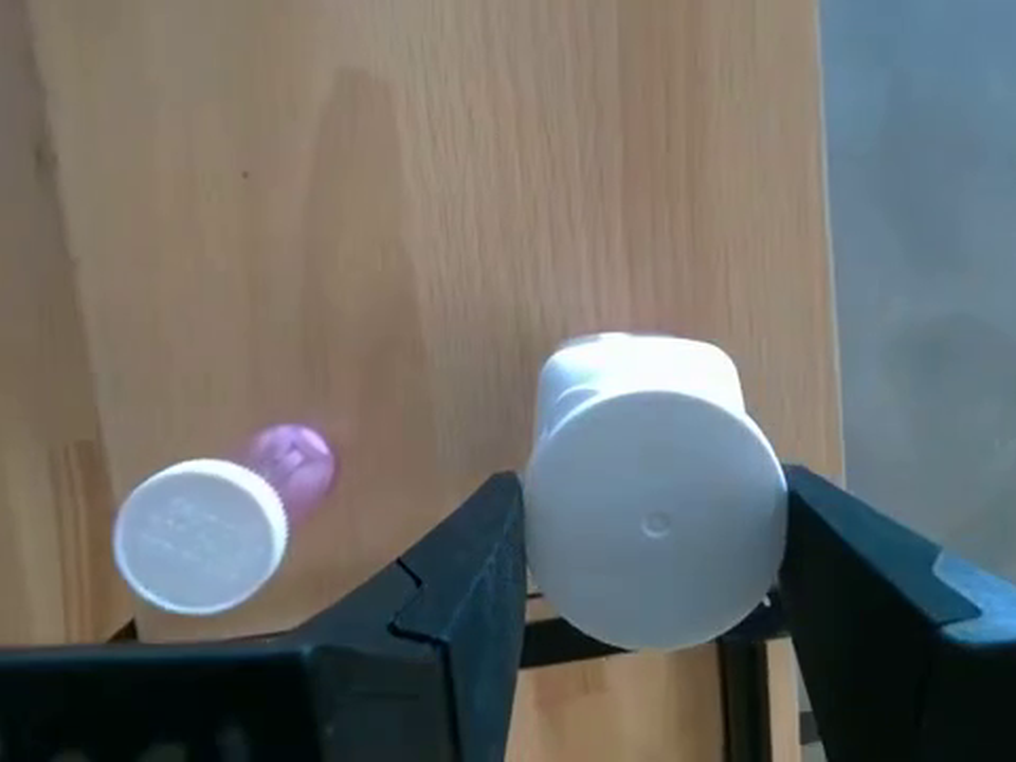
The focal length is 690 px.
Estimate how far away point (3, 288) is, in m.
0.29
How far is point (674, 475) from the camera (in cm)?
9.9
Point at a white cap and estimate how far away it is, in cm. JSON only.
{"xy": [202, 525], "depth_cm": 11.7}
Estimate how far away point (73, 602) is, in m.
0.31
